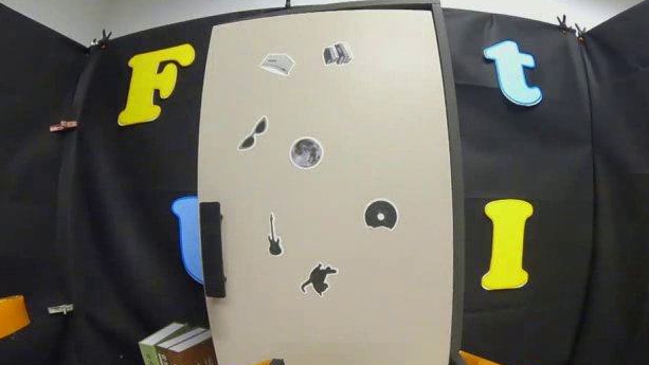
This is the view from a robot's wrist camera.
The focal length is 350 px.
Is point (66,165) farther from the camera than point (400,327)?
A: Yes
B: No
A: Yes
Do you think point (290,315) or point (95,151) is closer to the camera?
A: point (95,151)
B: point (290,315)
B: point (290,315)
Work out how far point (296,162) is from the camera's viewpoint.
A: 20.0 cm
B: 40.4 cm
B: 40.4 cm
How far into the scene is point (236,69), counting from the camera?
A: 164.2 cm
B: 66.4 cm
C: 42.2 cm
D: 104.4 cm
C: 42.2 cm
